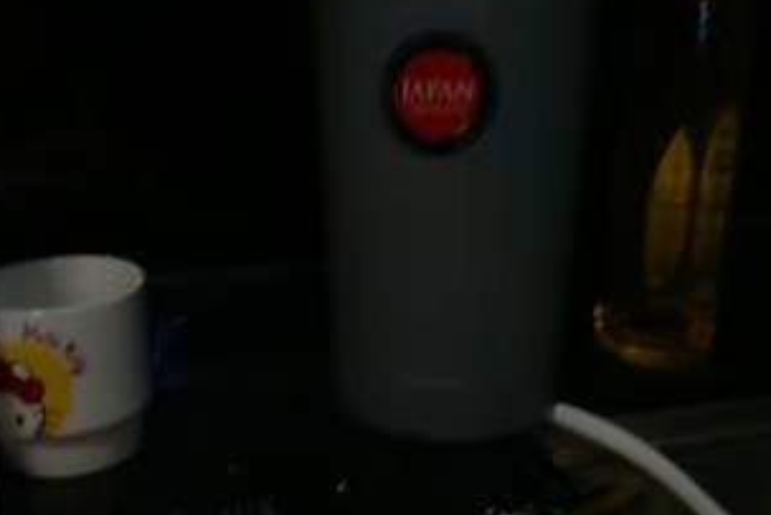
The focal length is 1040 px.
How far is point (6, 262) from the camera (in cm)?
52.4
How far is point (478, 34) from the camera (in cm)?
38.2
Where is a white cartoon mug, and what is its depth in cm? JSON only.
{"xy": [57, 351], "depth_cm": 41.8}
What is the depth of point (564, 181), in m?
0.424
